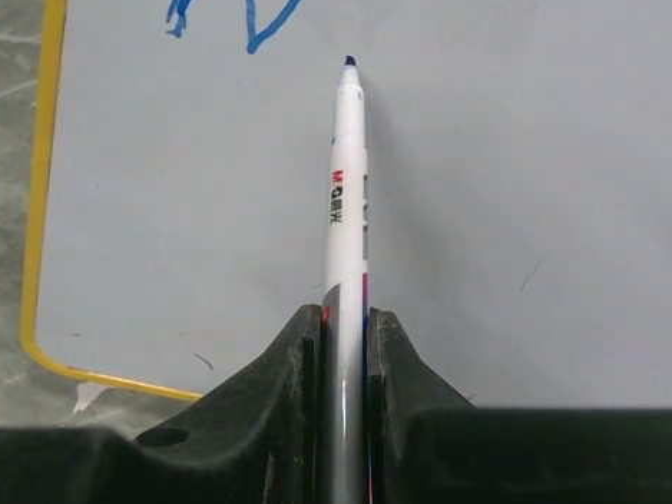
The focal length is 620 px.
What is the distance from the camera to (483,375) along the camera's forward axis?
30.5cm

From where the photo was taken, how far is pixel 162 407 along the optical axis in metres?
0.33

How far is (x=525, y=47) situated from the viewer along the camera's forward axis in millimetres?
185

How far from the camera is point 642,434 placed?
0.03 metres

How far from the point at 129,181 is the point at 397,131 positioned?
91 mm

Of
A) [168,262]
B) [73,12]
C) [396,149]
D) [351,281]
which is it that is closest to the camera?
[351,281]

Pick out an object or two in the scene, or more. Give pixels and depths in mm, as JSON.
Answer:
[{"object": "white marker", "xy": [347, 205], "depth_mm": 147}, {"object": "bare board", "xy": [615, 165], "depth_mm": 217}]

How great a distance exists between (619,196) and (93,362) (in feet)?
0.78

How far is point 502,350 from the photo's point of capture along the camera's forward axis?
0.951 feet

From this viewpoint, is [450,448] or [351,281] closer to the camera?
[450,448]

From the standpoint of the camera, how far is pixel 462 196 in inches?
8.82

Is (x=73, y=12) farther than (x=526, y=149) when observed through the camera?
No

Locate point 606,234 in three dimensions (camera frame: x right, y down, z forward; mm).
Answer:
(108, -7, 240)

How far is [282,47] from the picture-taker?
18.3 centimetres

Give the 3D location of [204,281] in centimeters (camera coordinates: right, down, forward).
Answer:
(-5.1, 1.1, 24.7)

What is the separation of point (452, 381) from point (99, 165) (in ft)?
0.63

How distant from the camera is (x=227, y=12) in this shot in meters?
0.18

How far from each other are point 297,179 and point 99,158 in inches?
2.55
